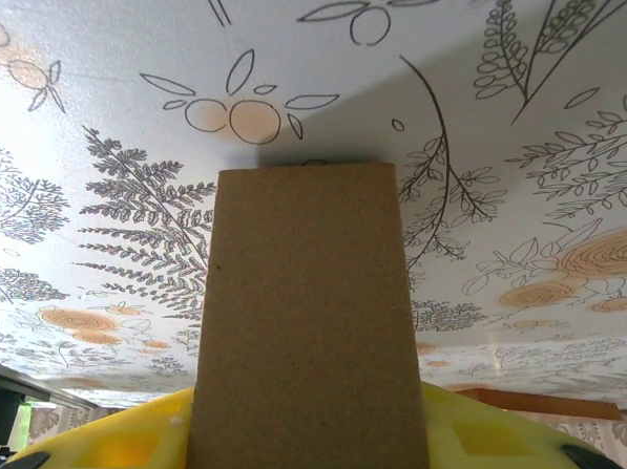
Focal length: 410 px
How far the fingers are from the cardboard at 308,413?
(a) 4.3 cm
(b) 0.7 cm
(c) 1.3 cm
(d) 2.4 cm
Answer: (d) 2.4 cm
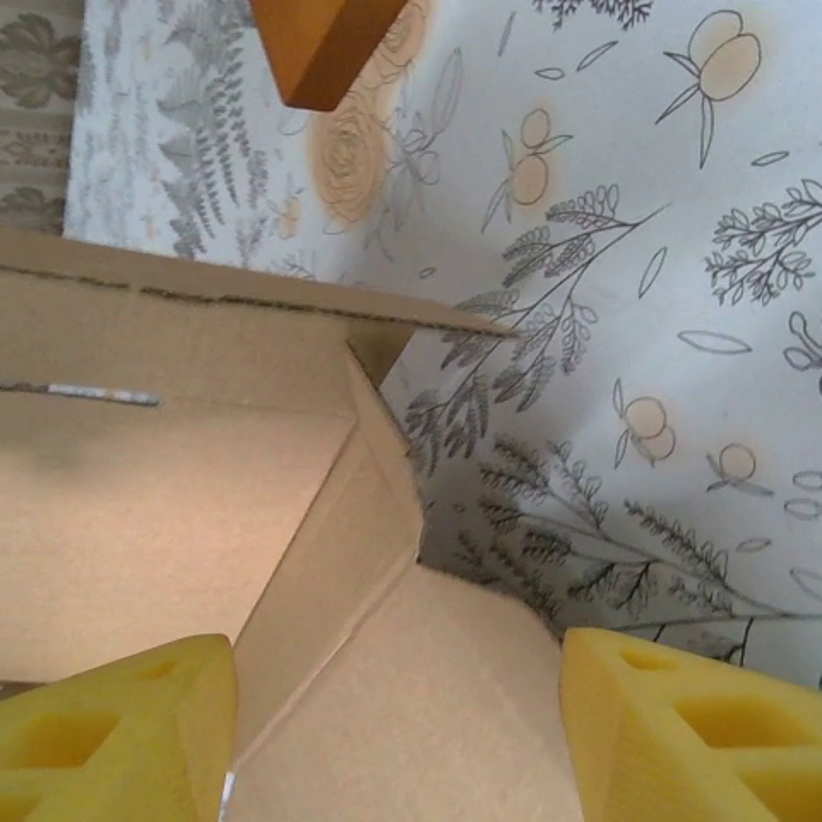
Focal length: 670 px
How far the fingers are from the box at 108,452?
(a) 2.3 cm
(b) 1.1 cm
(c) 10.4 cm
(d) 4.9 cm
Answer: (c) 10.4 cm
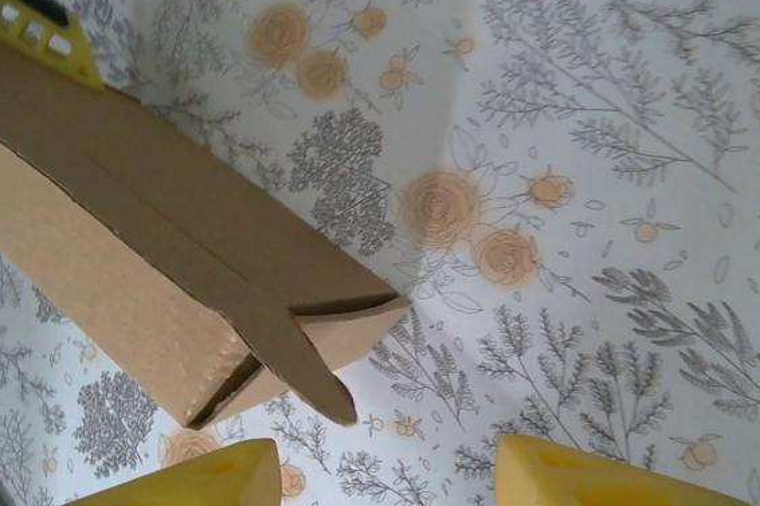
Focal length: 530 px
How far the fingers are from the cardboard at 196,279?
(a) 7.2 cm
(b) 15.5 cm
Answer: (a) 7.2 cm
